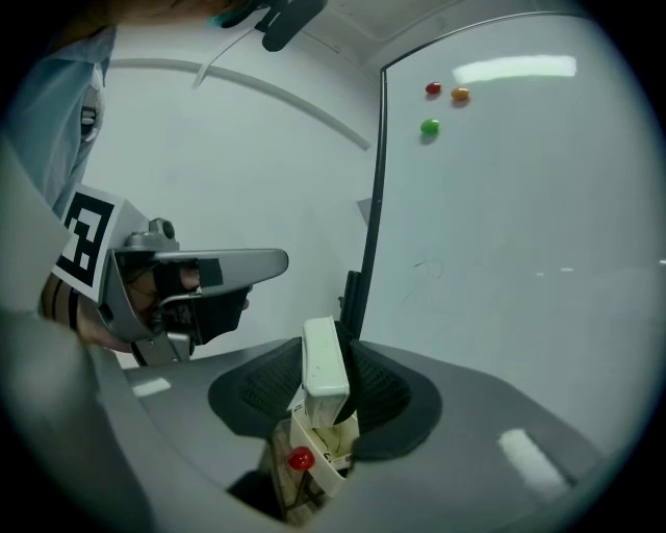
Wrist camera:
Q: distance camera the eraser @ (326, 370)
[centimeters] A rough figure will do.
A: That's 9 cm.
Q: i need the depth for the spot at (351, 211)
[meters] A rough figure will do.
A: The depth is 1.03 m.
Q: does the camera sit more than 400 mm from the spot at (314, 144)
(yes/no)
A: yes
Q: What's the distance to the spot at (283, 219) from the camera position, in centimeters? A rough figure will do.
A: That's 78 cm.
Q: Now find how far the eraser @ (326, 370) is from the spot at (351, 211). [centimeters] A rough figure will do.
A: Just about 104 cm.
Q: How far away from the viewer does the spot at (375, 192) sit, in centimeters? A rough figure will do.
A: Close to 24 cm.
